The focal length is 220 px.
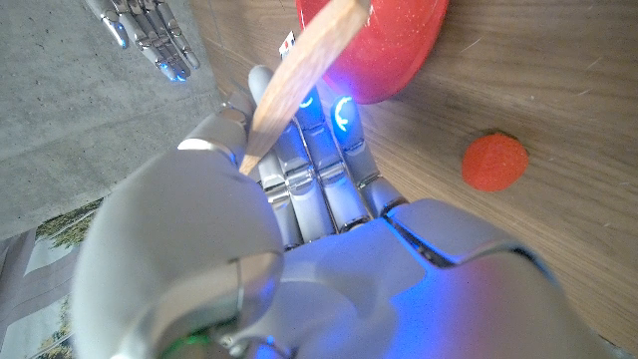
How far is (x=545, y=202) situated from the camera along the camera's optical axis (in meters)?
0.180

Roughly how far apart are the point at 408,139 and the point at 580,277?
0.179 metres

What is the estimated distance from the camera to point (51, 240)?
0.688m

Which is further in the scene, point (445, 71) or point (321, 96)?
point (321, 96)

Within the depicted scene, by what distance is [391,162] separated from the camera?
0.298 m

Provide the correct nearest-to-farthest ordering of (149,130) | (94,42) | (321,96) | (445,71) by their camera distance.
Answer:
(445,71) < (321,96) < (94,42) < (149,130)

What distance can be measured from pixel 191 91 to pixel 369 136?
822 millimetres

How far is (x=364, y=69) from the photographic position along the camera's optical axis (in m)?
0.236

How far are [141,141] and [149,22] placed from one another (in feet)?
2.118

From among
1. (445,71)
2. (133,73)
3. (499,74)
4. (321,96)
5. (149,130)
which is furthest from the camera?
(149,130)

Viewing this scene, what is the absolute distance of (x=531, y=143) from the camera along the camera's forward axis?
171 millimetres

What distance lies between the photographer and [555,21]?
0.138m

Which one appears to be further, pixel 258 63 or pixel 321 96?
pixel 258 63

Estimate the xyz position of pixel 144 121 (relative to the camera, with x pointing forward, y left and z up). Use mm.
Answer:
(815, 621, 213)

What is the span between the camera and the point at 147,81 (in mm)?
768

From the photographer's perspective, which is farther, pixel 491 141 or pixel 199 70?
pixel 199 70

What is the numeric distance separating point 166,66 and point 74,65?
57.5 centimetres

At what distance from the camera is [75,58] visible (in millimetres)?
649

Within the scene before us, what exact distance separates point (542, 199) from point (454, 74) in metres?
0.119

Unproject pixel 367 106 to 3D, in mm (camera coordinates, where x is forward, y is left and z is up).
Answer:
(292, -70, 94)

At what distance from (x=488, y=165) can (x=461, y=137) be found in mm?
53

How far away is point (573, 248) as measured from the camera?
0.584 feet

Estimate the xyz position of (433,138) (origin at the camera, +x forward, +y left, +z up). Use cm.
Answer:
(23.5, -12.6, 4.5)
